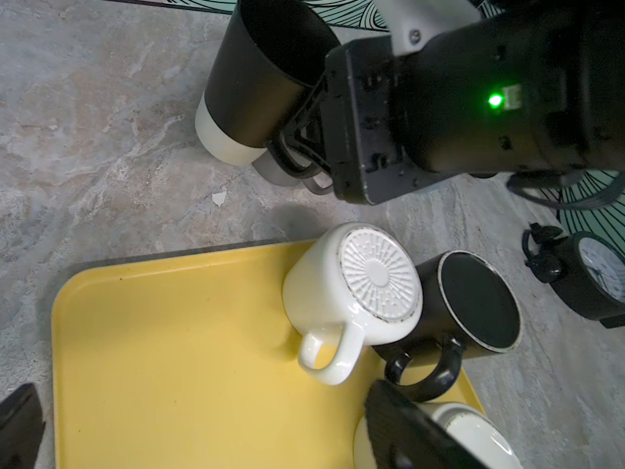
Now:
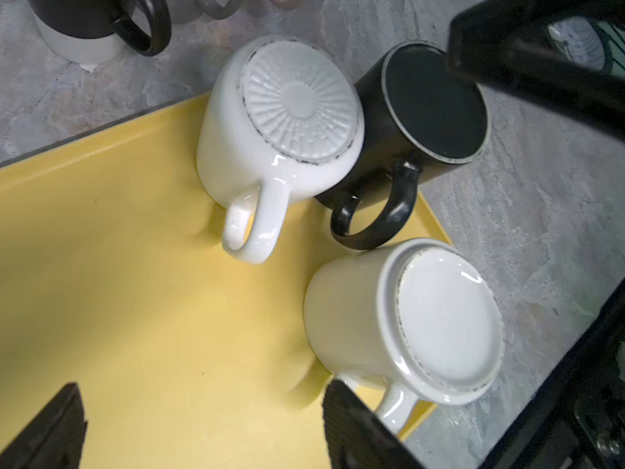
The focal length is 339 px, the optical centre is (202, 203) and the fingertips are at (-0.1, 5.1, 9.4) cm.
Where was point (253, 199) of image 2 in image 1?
[334, 334]
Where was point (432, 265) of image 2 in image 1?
[472, 429]
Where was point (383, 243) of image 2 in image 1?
[430, 399]
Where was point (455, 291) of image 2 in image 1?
[493, 458]
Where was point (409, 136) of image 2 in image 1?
[456, 318]
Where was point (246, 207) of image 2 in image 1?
[321, 338]
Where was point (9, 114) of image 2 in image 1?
[162, 222]
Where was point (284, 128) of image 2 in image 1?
[365, 289]
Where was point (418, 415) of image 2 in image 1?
out of view
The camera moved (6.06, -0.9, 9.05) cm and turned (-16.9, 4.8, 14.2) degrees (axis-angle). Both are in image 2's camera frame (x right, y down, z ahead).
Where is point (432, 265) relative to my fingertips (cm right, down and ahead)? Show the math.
Same point in image 1: (472, 429)
Lens distortion: small, but non-square pixels can throw off triangulation
Depth by eye ≈ 18.8 cm
Right of the camera ≈ 12.8 cm
Down from the camera ≈ 3.2 cm
Offset = (right, down, depth) - fingertips = (12.8, 3.2, 18.8) - (-0.1, 5.1, 9.4) = (12.9, -1.9, 9.4) cm
Between the fingers? no
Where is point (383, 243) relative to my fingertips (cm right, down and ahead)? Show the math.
Same point in image 1: (430, 399)
Lens distortion: small
With the camera's turn undone = (430, 399) rotated by (16.9, -4.8, -14.2) degrees = (397, 229)
Disparity in x = 397 - 383 = 14 px
Pixels from centre = 397 - 202 = 195 px
Depth = (focal length * move right - pixels from centre * move ahead) / disparity = (339 * 6.06 - 195 * 9.05) / 14 = (2054.34 - 1764.75) / 14 = 289.59 / 14 = 20.7 cm
Right of the camera ≈ 11.1 cm
Down from the camera ≈ 2.3 cm
Offset = (right, down, depth) - fingertips = (11.1, 2.3, 20.7) - (-0.1, 5.1, 9.4) = (11.2, -2.8, 11.3) cm
Between the fingers? no
